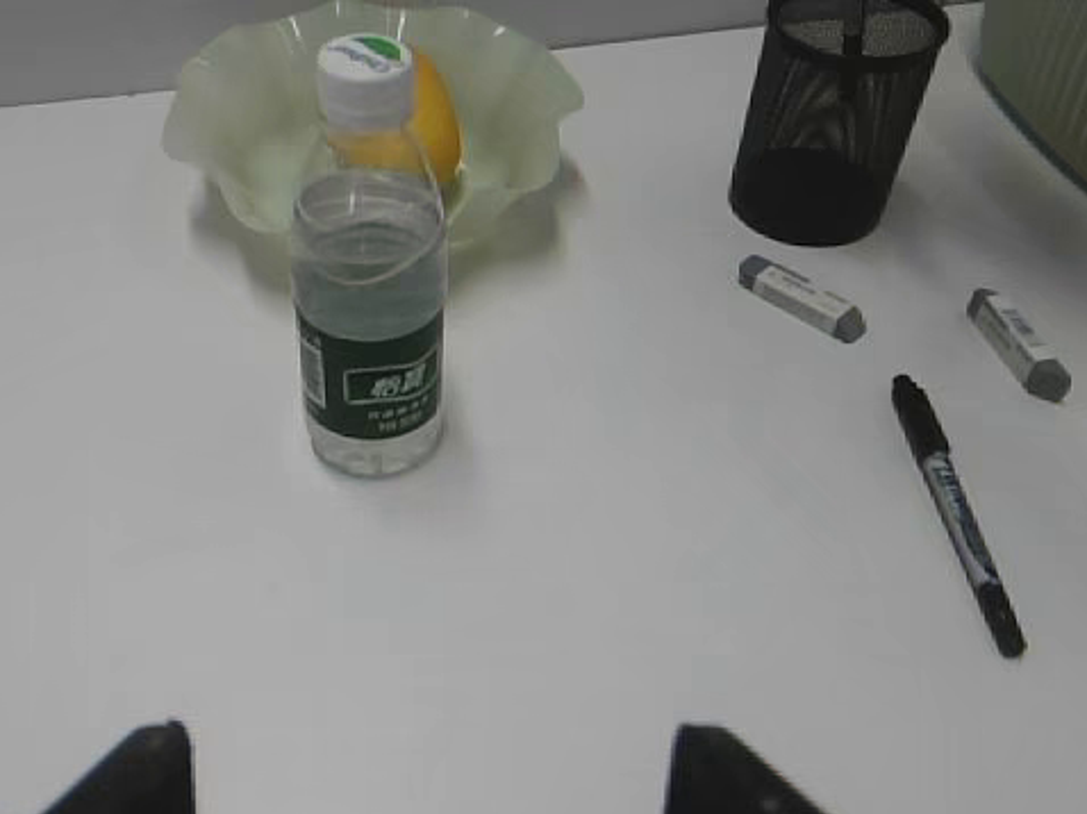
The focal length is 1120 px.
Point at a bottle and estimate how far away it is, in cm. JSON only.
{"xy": [367, 237], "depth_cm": 38.6}
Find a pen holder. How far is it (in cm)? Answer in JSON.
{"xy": [842, 78], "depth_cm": 50.2}
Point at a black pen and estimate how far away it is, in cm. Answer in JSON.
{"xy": [928, 442], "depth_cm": 46.4}
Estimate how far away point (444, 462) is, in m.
0.47
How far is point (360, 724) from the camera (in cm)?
39.2
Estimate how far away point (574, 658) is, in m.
0.41
